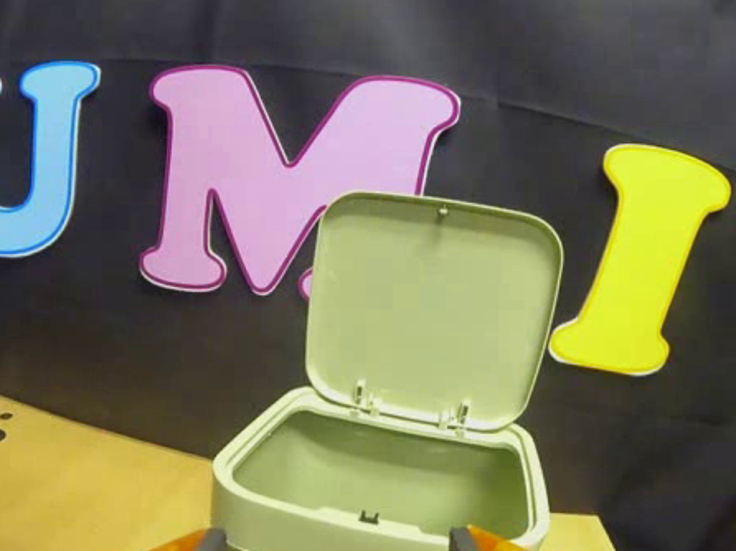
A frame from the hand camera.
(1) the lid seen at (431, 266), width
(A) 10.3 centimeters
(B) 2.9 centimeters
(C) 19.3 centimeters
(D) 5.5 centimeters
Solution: C
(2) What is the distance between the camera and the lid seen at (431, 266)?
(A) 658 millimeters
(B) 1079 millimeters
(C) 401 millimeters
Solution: C
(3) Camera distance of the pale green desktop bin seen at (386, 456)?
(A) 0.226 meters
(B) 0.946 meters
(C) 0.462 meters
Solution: C
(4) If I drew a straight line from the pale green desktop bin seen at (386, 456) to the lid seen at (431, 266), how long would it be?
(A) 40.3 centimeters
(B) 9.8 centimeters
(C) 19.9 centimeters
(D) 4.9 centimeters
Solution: C
